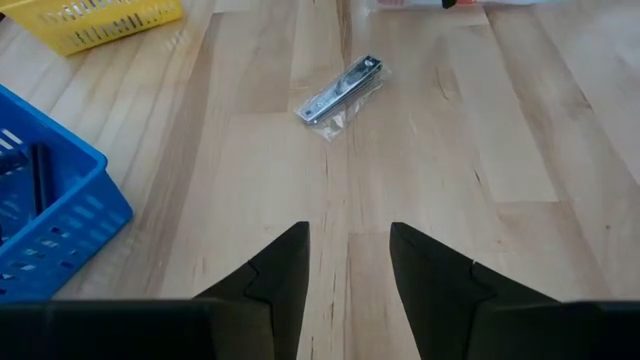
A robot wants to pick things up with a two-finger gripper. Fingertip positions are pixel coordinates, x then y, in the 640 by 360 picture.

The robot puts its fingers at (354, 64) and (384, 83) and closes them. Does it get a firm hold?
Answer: Yes

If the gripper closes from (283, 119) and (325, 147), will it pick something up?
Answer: No

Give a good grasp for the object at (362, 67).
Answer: [[320, 74], [367, 111]]

